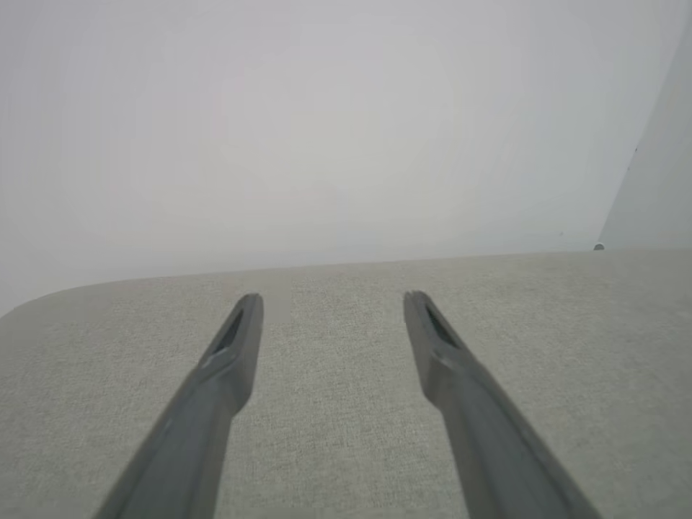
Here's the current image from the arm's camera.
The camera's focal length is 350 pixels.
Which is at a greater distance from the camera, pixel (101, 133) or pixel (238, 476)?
Pixel (101, 133) is the more distant one.
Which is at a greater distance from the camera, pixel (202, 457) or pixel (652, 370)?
Pixel (652, 370) is the more distant one.
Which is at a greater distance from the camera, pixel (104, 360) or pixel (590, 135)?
Pixel (590, 135) is the more distant one.
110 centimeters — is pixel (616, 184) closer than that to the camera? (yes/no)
yes
